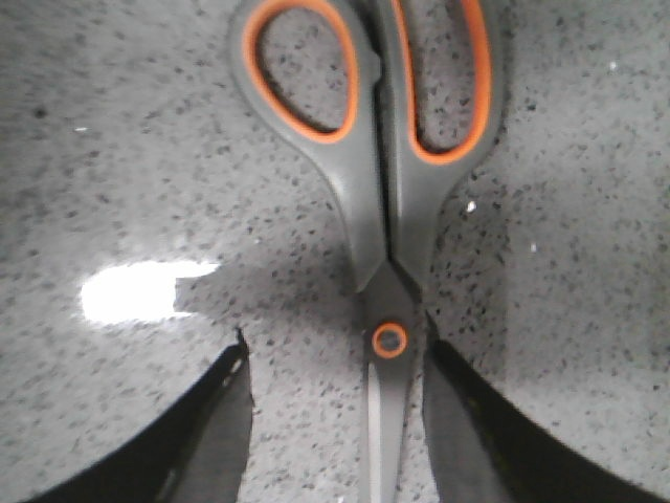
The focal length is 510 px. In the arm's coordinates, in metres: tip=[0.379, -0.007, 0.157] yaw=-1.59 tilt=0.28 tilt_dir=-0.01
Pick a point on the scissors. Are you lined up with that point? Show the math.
Scissors: at (369, 210)
Spot straight below the gripper: (340, 328)
Gap right in the picture ≈ 0.009 m
Gap up in the picture ≈ 0.038 m
Picture right, in the arm's axes = (cos(yaw), sin(yaw)) = (cos(-1.59), sin(-1.59)) = (-0.019, -1.000)
Picture up, in the arm's axes = (-sin(yaw), cos(yaw)) = (1.000, -0.019)
Move = gap right × picture right + gap up × picture up = 0.009 × (-0.019, -1.000) + 0.038 × (1.000, -0.019) = (0.038, -0.010) m
Target = tip + move = (0.379, -0.007) + (0.038, -0.010) = (0.417, -0.017) m
Length of the move = √(0.038² + (-0.010)²) = 0.039 m
Lined up (within 0.02 m)? 0.039 ≥ 0.02, so no
